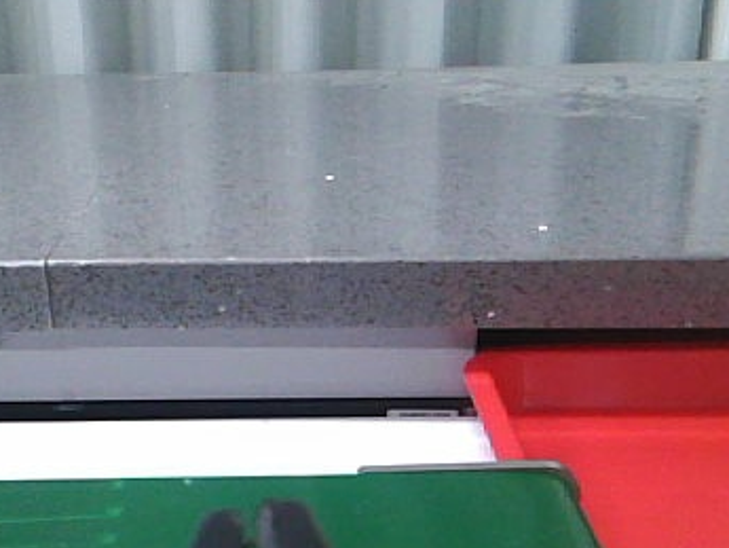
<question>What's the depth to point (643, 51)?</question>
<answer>1038mm, roughly.</answer>
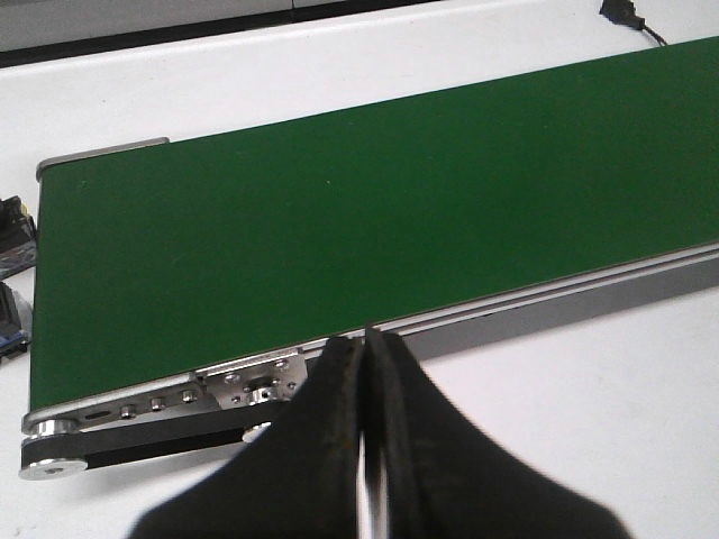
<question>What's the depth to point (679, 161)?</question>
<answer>330mm, roughly.</answer>
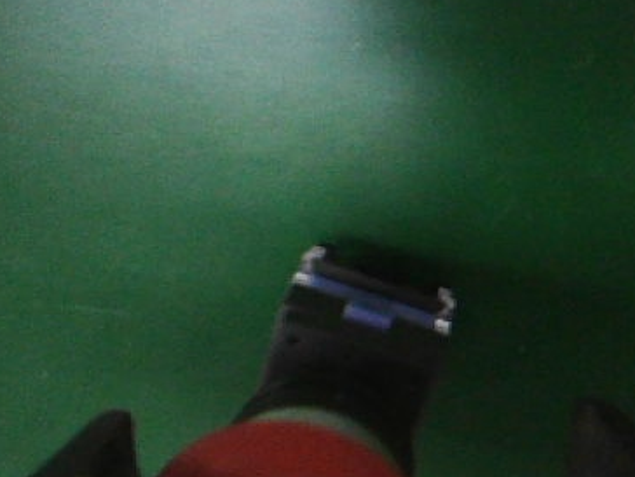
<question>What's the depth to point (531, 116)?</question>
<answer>158mm, roughly.</answer>
